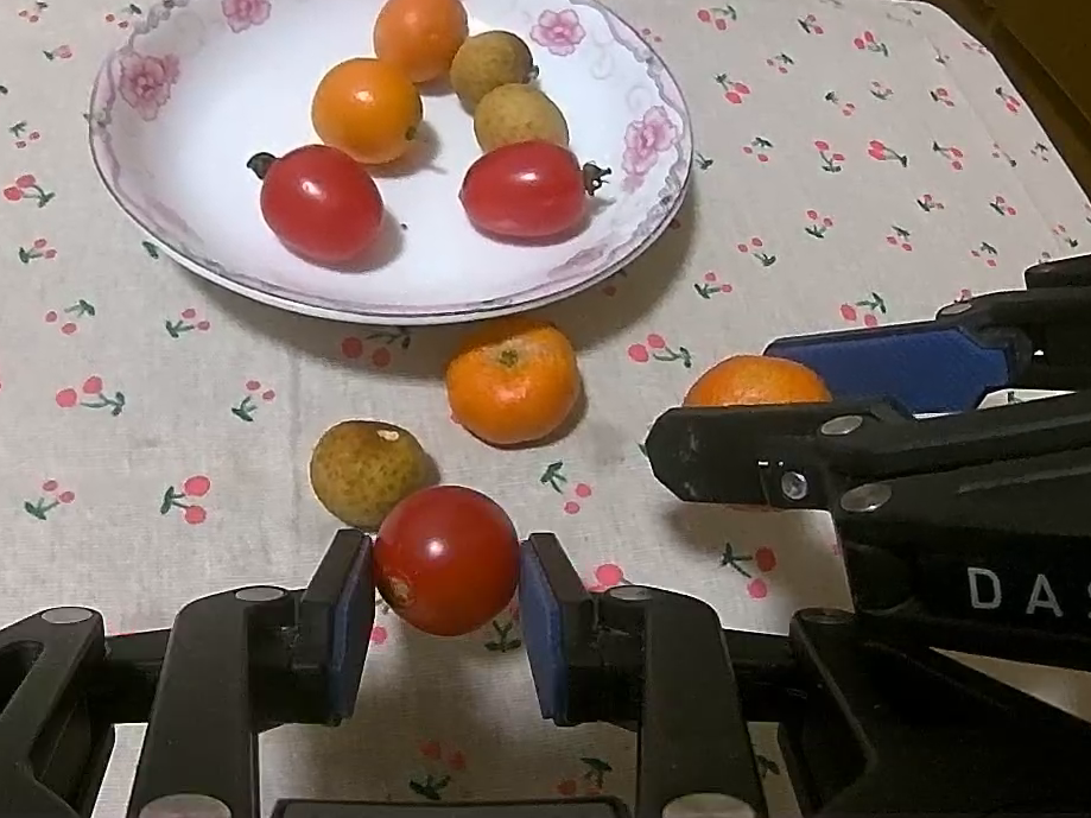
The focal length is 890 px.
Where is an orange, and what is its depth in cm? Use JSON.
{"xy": [511, 378], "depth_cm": 22.0}
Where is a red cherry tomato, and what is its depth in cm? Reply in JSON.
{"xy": [444, 544], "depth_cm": 14.6}
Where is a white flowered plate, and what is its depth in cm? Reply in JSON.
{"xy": [214, 83], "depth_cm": 28.7}
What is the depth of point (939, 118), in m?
0.34
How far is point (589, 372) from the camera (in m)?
0.25
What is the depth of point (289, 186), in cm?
23.4
